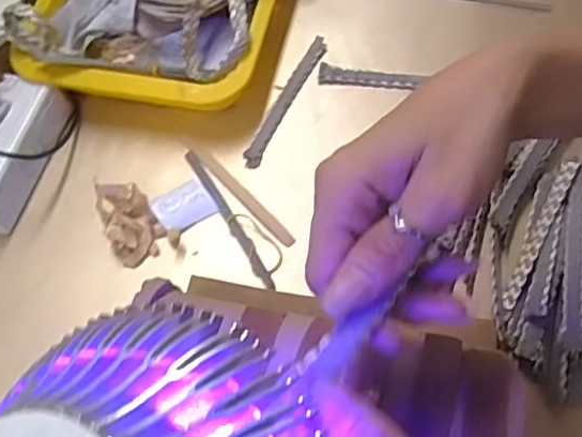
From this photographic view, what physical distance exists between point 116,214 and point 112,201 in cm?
1.4

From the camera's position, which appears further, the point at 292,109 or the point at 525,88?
the point at 292,109

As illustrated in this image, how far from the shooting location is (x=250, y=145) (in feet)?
1.616

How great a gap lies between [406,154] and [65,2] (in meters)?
0.425

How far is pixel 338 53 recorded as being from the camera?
1.776 ft

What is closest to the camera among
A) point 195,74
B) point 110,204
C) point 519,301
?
point 519,301

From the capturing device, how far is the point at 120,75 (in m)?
0.490

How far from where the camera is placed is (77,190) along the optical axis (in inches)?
19.32

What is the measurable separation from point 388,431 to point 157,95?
1.126 ft

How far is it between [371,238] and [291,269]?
8.22 inches

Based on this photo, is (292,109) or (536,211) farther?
(292,109)

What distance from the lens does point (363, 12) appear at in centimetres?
56.1

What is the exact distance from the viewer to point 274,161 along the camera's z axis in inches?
19.31

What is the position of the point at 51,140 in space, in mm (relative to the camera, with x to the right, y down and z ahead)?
(-186, -61, 500)

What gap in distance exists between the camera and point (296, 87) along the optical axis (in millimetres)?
521

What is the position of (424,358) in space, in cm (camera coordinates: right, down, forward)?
(6.4, 6.7, 30.2)

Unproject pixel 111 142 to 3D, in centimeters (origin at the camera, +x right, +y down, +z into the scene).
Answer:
(-14.3, -6.0, 51.1)

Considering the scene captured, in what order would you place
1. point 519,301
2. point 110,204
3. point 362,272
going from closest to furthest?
1. point 362,272
2. point 519,301
3. point 110,204

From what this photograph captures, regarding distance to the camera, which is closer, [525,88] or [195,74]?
[525,88]

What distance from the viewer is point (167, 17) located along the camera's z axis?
1.680ft

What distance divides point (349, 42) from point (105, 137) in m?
0.219

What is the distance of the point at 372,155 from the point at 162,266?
0.255m

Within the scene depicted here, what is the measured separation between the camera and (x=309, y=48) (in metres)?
0.540
